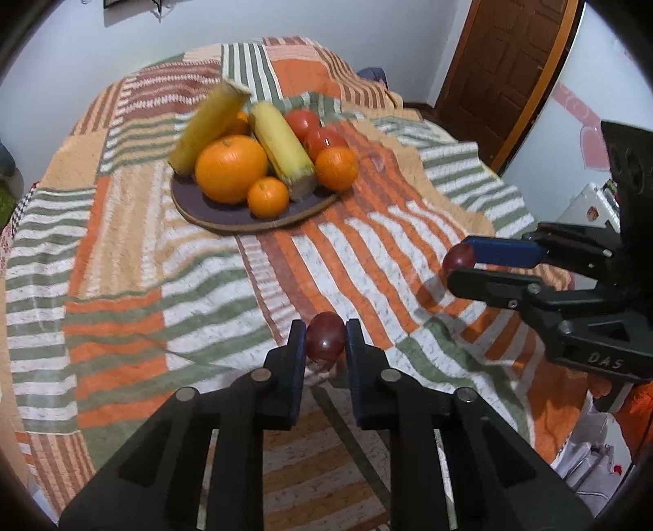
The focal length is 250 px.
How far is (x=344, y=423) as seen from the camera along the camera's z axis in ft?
0.375

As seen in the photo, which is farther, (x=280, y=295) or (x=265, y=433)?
(x=280, y=295)

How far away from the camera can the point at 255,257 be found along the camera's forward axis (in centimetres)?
18.4

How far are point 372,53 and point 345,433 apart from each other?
6.055 feet

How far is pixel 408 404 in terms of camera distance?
64 millimetres

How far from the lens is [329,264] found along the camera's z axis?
182 millimetres

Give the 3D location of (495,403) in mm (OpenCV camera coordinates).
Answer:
(101, 83, 107)

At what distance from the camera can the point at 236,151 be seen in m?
0.187

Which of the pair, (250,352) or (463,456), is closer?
(463,456)

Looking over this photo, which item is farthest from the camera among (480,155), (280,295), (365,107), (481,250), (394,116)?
(480,155)

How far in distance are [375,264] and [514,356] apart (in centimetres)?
12.4

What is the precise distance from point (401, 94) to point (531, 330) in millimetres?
2128

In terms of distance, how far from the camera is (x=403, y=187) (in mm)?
250

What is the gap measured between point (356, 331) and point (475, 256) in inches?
3.70

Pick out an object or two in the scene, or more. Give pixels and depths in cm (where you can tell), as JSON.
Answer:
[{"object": "wooden door", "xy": [502, 69]}, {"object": "dark plate", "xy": [229, 222], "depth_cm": 19.3}, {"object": "dark red grape", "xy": [325, 343], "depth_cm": 10.9}]

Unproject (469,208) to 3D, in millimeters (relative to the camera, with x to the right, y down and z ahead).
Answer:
(156, -60, 239)

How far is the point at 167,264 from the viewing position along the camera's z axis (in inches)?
7.03

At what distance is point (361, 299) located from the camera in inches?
6.58
